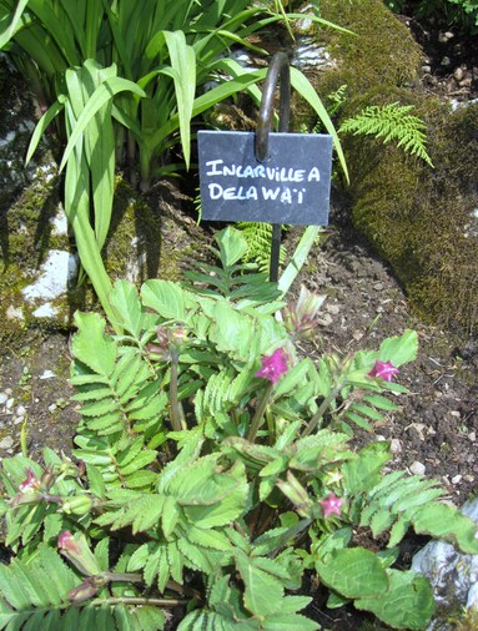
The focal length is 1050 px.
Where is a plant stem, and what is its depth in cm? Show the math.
Position in the image: (141, 601)
Edges: (91, 601), (189, 601)
Span in pixels = 189 - 91 = 98 px
Real span ≈ 6.6 cm
Distance = focal length × real span / span in pixels = 1050 × 6.6 / 98 = 70.7 cm
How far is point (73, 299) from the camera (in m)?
0.939
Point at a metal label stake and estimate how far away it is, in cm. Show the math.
Position in the image: (265, 130)
Edges: (272, 279), (277, 52)
Span in pixels = √((277 - 272)² + (279 - 52)²) = 227 px
Real span ≈ 16.1 cm
Distance = focal length × real span / span in pixels = 1050 × 16.1 / 227 = 74.5 cm
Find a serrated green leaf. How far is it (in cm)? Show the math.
Position in the image: (353, 573)
Edges: (316, 563), (388, 584)
Span in pixels = √((388 - 316)² + (584 - 563)²) = 75 px
Real span ≈ 4.9 cm
Distance = focal length × real span / span in pixels = 1050 × 4.9 / 75 = 68.6 cm
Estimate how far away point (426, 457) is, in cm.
84.9
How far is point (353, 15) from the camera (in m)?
1.071
